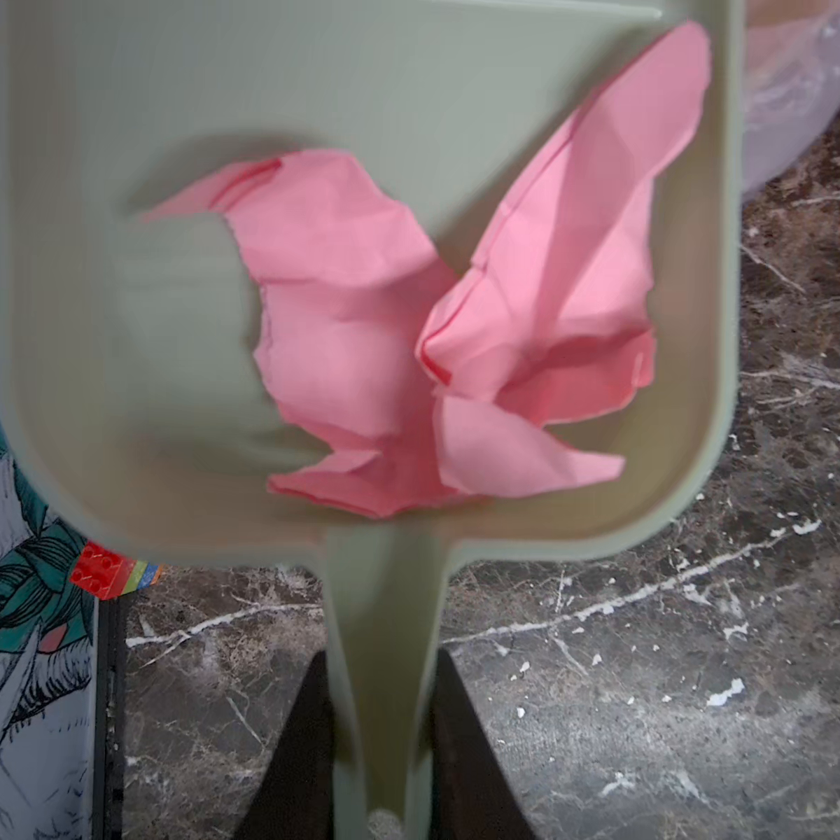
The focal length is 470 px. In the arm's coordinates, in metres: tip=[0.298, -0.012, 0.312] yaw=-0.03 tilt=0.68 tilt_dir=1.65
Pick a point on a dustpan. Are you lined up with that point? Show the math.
Dustpan: pixel (136, 92)
Going straight down, the gripper lands at: (378, 679)
Offset right in the picture ≈ -0.042 m
Offset up in the picture ≈ 0.103 m
Picture right, in the arm's axes = (cos(yaw), sin(yaw)) = (cos(-0.03), sin(-0.03)) = (1.000, -0.030)
Picture up, in the arm's axes = (-sin(yaw), cos(yaw)) = (0.030, 1.000)
Move = offset right × picture right + offset up × picture up = -0.042 × (1.000, -0.030) + 0.103 × (0.030, 1.000) = (-0.039, 0.104) m
Target = tip + move = (0.298, -0.012) + (-0.039, 0.104) = (0.259, 0.092) m
Distance to move = √((-0.039)² + 0.104²) = 0.111 m
Lined up (within 0.02 m)? 0.111 ≥ 0.02, so no
